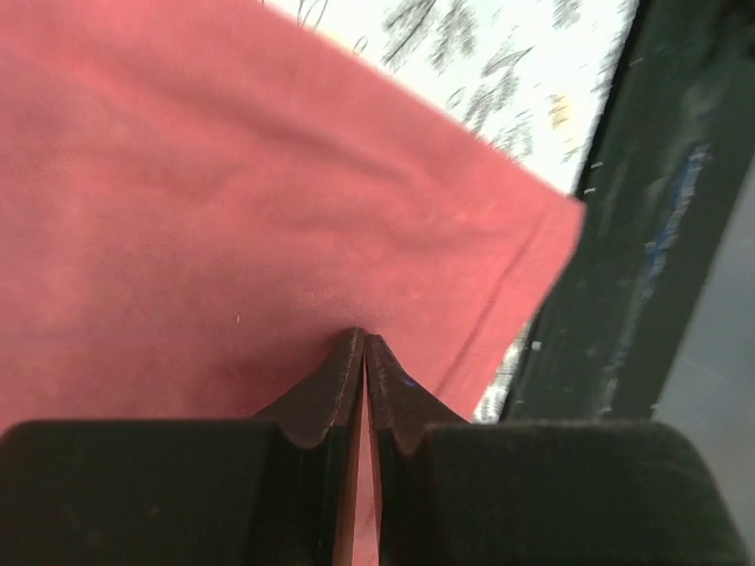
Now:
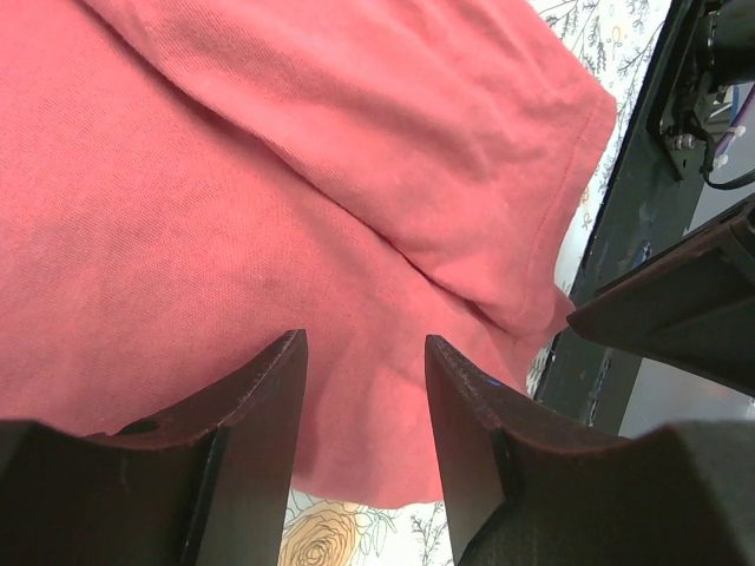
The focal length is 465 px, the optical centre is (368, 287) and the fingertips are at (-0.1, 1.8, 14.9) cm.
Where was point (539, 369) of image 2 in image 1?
[509, 372]
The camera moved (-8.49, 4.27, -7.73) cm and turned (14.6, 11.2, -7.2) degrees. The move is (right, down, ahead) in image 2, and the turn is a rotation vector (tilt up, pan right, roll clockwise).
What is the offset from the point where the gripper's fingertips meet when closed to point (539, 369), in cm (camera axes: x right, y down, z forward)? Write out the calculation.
Match in image 1: (509, 372)
Lens distortion: small
With the camera's turn undone = (509, 372) rotated by (-14.6, -11.2, 7.2) degrees = (402, 510)
Parallax in y = 510 - 369 = 141 px
Pixels from centre = 510 - 287 = 223 px
Depth = (focal length · move down - pixels from centre · move ahead) / parallax = (465 · 4.27 - 223 · (-7.73)) / 141 = (1985.55 - (-1723.79)) / 141 = 3709.34 / 141 = 26.3 cm
Right of the camera = (x - centre x) · depth / focal length = (539 - 368) · 26.3 / 465 = 9.7 cm
Down from the camera = (y - centre y) · depth / focal length = (369 - 287) · 26.3 / 465 = 4.6 cm
Offset = (right, down, depth) - fingertips = (9.7, 4.6, 26.3) - (-0.1, 1.8, 14.9) = (9.8, 2.8, 11.4) cm
Is that point where the fingertips would close? no
